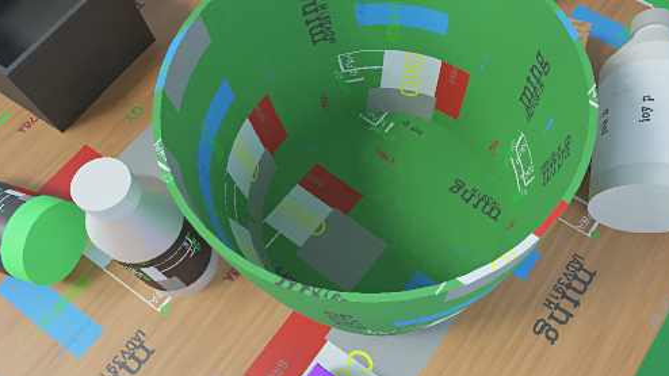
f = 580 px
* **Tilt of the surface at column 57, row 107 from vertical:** 0 deg
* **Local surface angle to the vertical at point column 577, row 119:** 3 deg
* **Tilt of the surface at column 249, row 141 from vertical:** 9 deg
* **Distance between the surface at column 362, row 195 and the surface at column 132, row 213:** 16 centimeters
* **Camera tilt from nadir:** 28 deg
